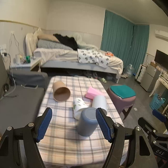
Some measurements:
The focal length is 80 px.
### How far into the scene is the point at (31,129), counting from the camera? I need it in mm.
about 57 mm

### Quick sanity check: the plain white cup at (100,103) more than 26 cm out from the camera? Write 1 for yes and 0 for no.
1

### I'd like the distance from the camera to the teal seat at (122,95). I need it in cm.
about 62.4 cm

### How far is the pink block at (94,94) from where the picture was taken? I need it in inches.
about 16.5 in

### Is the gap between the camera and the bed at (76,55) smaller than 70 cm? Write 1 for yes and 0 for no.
0

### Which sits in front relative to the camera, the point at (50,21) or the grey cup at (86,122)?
the grey cup at (86,122)

